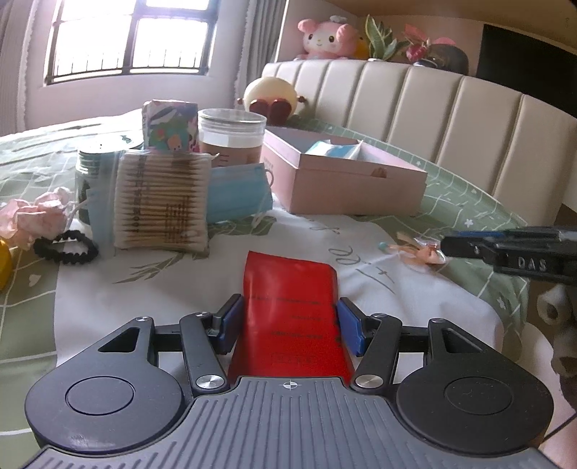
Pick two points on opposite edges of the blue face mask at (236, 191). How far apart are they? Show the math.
Physical size ~ 4.9 cm
Edges: (233, 165), (240, 218)
Size in the image = sqrt((240 - 233)**2 + (218 - 165)**2) = 53 px
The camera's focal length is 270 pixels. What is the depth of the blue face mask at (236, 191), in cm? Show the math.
Distance = focal length * physical size / size in the image = 270 * 4.9 / 53 = 25.0 cm
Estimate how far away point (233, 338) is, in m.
0.11
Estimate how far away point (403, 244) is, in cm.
26.2
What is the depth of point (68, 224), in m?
0.17
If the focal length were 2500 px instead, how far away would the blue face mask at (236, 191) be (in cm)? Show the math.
Distance = focal length * physical size / size in the image = 2500 * 4.9 / 53 = 231.1 cm
